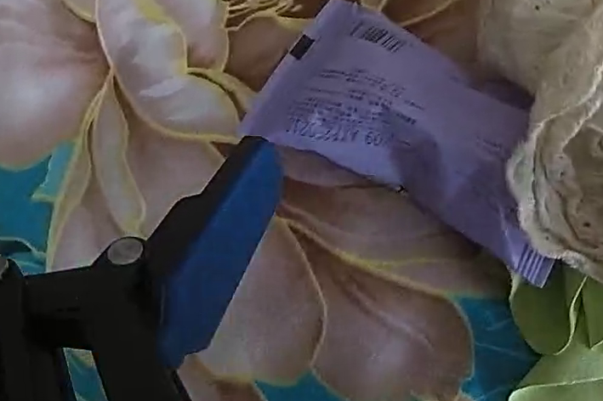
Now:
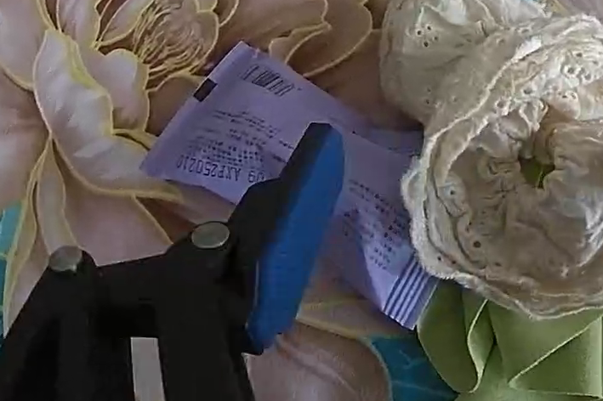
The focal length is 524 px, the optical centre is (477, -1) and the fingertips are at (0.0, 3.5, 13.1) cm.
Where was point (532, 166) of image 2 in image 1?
out of view
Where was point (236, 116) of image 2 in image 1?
[351, 75]
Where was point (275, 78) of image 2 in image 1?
[383, 34]
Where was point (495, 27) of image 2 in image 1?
out of view
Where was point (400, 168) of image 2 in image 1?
[508, 147]
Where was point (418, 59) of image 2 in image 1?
[529, 22]
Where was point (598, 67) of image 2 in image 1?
out of view
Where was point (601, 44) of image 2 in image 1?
out of view
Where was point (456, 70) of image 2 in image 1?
[565, 45]
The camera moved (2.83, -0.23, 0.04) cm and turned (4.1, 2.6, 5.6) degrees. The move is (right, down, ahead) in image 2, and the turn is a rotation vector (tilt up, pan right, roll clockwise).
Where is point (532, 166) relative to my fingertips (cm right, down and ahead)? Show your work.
In image 1: out of view, so can't triangulate
Depth ≈ 12.9 cm
Right of the camera ≈ 1.4 cm
Down from the camera ≈ 4.3 cm
Offset = (right, down, depth) - fingertips = (1.4, 4.3, 12.9) - (0.0, 3.5, 13.1) = (1.4, 0.8, -0.2) cm
Would the fingertips close on that exact spot? yes
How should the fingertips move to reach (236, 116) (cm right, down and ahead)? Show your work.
In image 1: (351, 75)
Lens distortion: too large to triangulate
Depth ≈ 14.7 cm
Right of the camera ≈ -7.5 cm
Down from the camera ≈ 3.6 cm
Offset = (right, down, depth) - fingertips = (-7.5, 3.6, 14.7) - (0.0, 3.5, 13.1) = (-7.5, 0.1, 1.6) cm
Would the fingertips close on that exact spot? no
